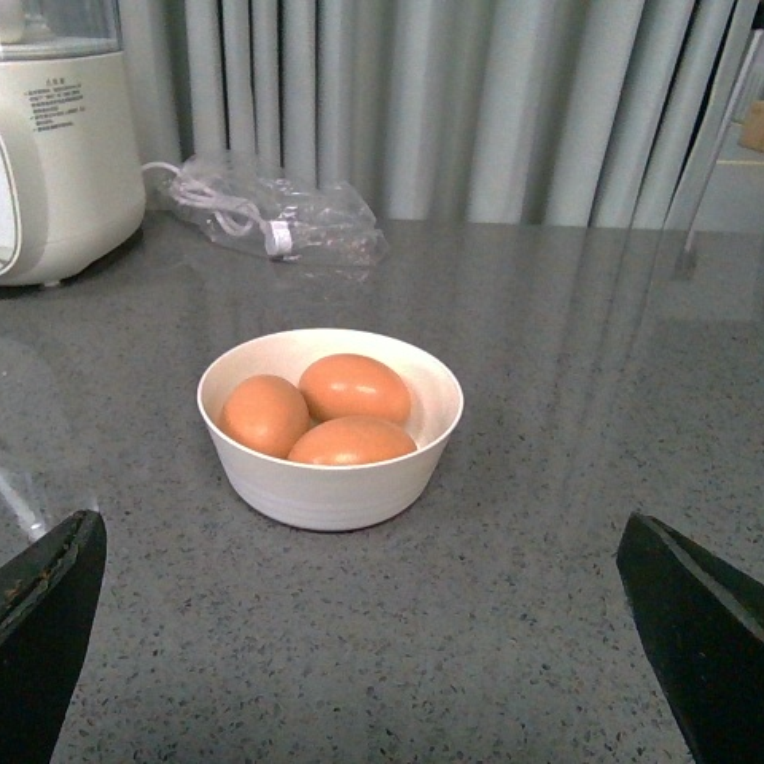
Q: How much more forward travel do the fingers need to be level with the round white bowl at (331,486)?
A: approx. 117 millimeters
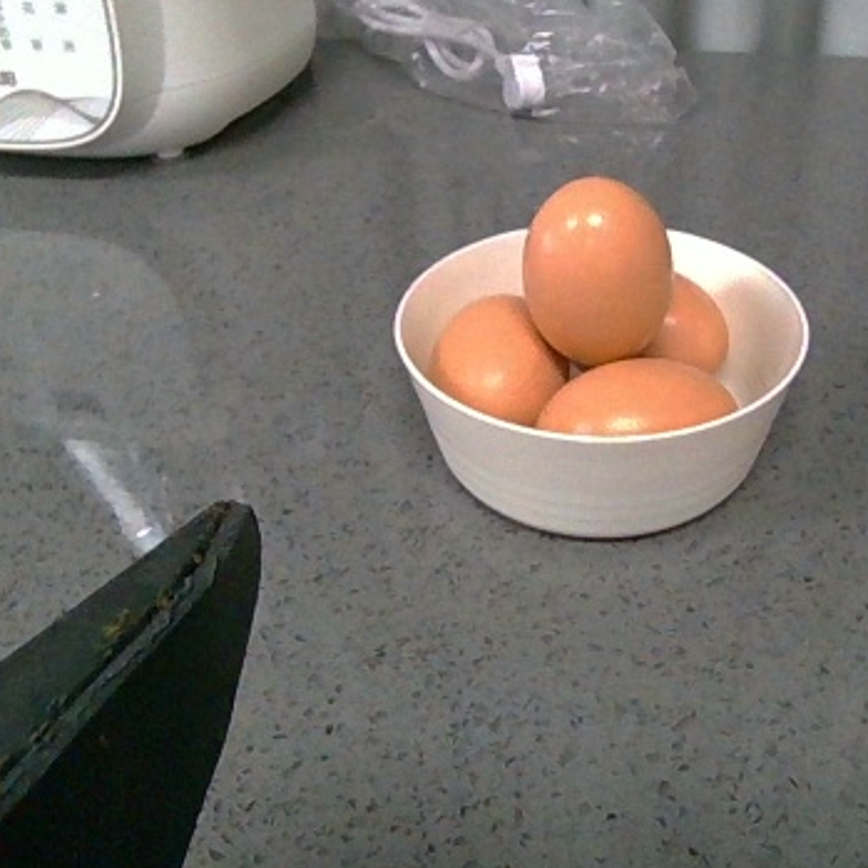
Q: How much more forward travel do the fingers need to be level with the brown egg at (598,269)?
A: approx. 158 millimeters
